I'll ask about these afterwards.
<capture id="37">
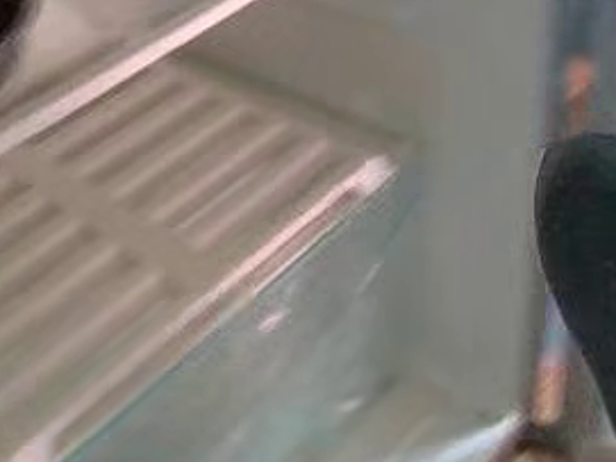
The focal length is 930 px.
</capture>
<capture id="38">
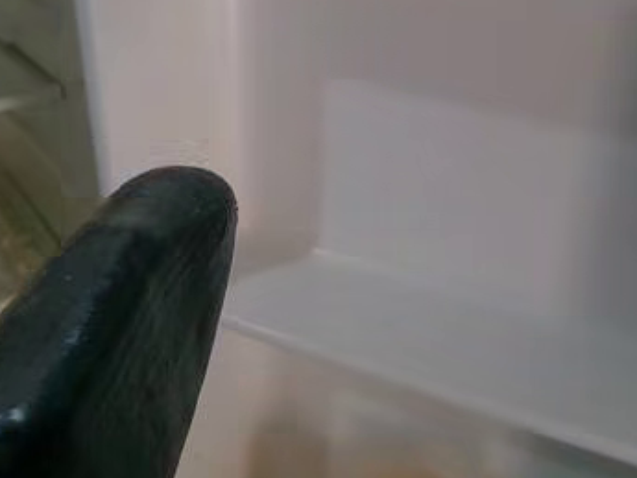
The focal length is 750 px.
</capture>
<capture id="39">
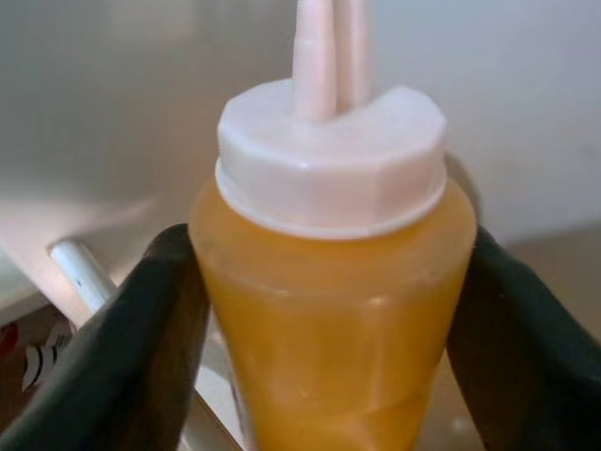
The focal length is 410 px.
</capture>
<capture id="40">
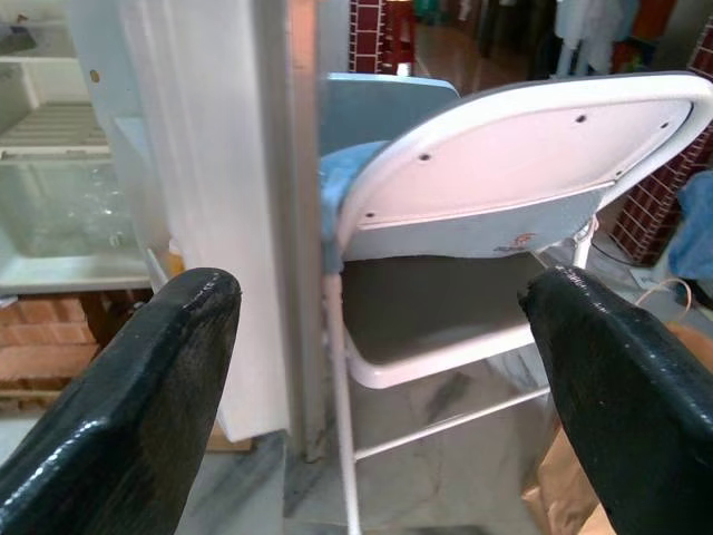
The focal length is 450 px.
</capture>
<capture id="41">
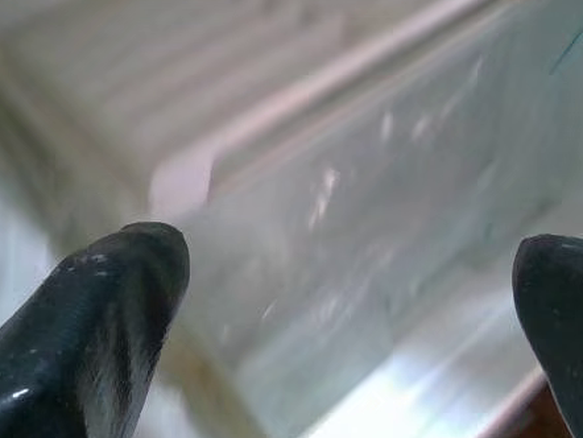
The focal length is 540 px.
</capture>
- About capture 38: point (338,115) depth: 31.6 cm
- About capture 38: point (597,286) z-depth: 29.5 cm
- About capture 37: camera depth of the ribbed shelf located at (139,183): 53.8 cm
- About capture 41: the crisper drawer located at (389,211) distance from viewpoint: 31.2 cm
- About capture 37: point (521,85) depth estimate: 53.3 cm
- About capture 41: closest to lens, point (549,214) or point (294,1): point (294,1)
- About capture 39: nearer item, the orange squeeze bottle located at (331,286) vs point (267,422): the orange squeeze bottle located at (331,286)
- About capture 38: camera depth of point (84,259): 7.3 cm
